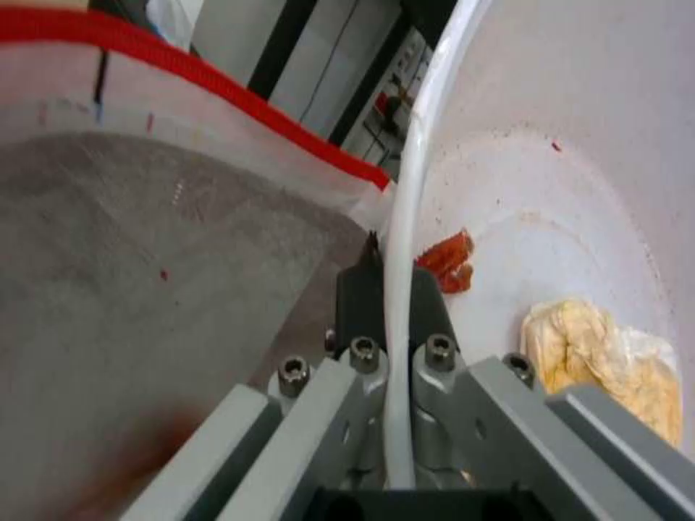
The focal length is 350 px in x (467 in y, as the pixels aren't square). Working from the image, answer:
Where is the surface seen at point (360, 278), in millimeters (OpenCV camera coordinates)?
(4, 5, 124)

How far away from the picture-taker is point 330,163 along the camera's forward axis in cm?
20.0

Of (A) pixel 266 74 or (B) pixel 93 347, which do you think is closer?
(B) pixel 93 347

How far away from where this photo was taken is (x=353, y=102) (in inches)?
49.72

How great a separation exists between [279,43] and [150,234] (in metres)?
0.694

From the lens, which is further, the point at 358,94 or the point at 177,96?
the point at 358,94

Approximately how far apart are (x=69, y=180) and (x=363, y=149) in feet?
4.843

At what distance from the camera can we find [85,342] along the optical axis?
0.592ft

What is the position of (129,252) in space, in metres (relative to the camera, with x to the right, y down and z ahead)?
(-0.115, -0.003, 0.184)

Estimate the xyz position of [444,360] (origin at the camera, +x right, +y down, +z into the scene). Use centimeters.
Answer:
(2.6, 2.0, 9.2)

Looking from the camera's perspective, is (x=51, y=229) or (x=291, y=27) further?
(x=291, y=27)

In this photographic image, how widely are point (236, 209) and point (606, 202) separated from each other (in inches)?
8.12

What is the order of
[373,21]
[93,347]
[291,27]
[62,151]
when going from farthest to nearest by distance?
[373,21] → [291,27] → [93,347] → [62,151]

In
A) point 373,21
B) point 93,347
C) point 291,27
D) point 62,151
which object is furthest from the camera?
point 373,21

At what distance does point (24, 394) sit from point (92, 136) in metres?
0.097

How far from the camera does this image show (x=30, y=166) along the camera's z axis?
0.133 metres

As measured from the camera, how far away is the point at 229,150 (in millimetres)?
181

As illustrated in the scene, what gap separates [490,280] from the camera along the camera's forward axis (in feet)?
0.600

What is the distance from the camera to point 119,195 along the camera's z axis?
6.60 inches

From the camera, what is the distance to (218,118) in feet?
0.551

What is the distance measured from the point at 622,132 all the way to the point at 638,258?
0.055 m

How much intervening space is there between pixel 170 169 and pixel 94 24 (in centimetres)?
5.8

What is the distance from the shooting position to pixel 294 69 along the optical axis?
3.173 ft
